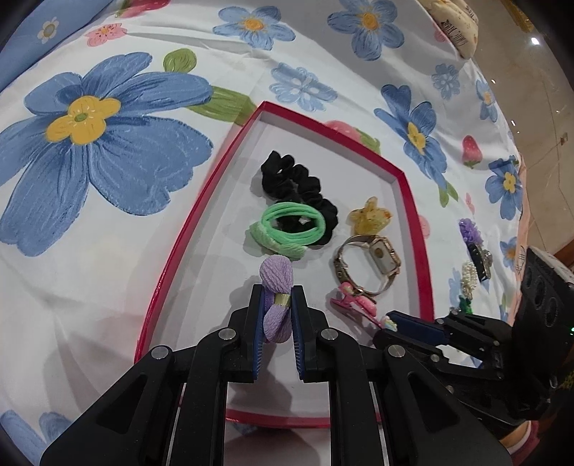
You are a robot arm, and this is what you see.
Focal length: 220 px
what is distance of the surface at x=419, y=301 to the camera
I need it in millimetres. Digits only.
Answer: 177
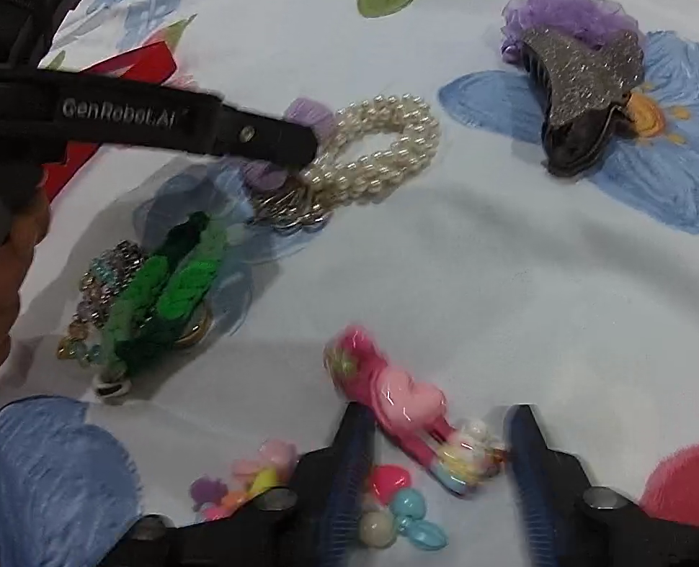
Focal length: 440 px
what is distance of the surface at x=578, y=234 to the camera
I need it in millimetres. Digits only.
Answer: 140
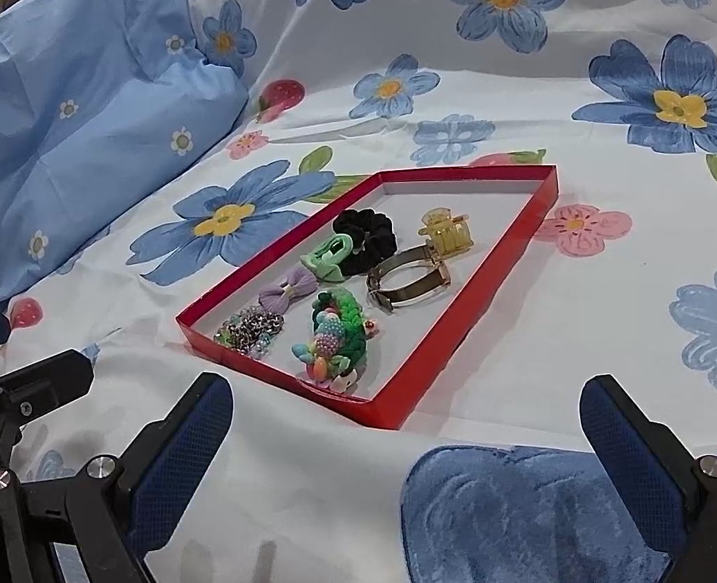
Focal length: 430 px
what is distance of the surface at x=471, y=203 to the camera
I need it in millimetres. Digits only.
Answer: 392
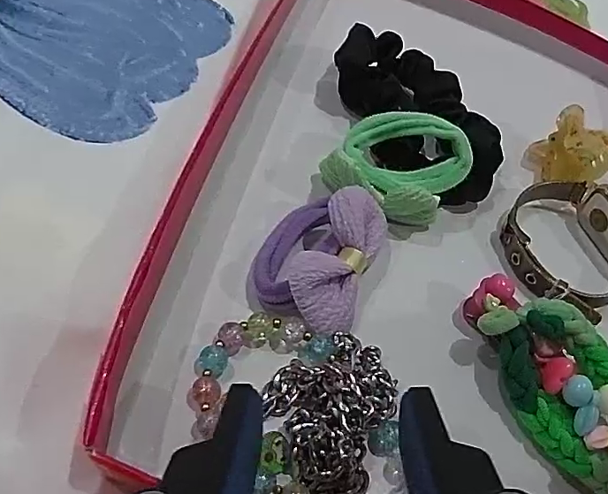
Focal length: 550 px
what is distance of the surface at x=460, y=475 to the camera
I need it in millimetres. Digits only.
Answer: 86
